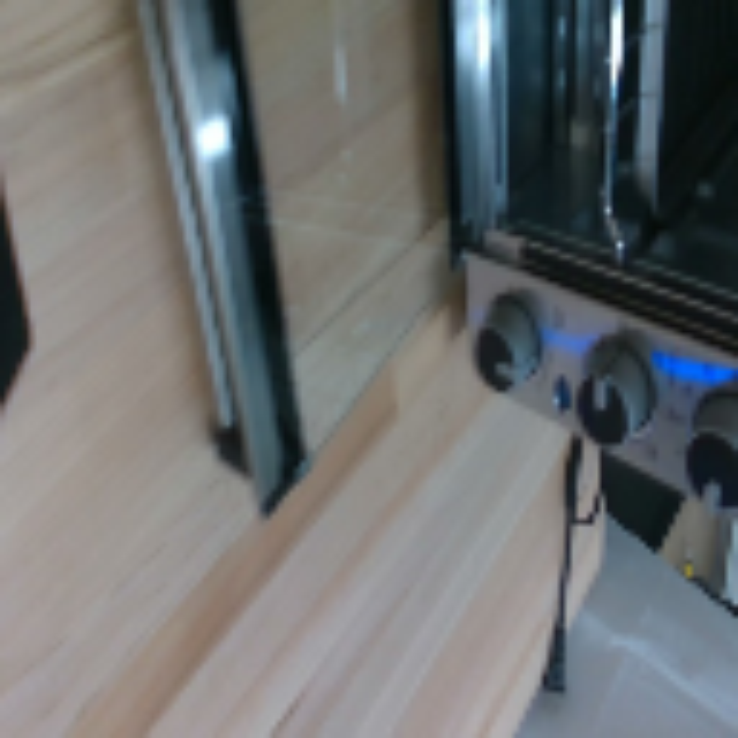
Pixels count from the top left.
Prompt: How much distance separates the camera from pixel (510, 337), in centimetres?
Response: about 40.4 centimetres

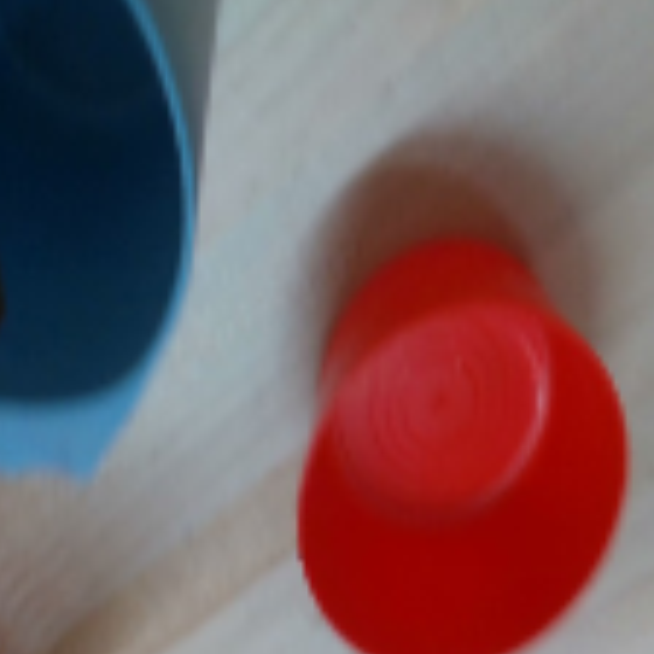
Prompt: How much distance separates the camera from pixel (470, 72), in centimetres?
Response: about 22.2 centimetres

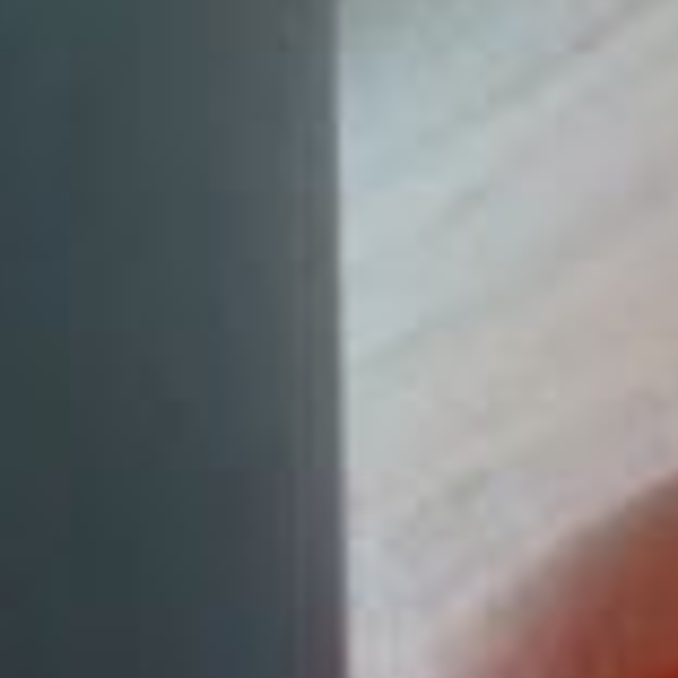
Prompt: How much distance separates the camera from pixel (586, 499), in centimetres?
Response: about 13.4 centimetres

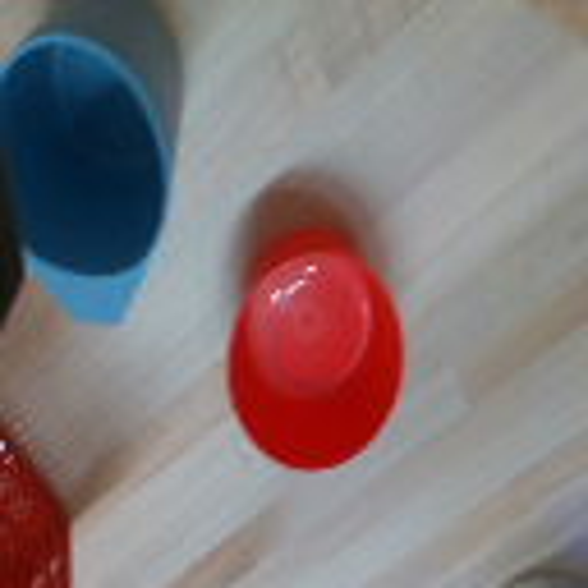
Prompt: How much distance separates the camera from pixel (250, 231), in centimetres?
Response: about 36.4 centimetres

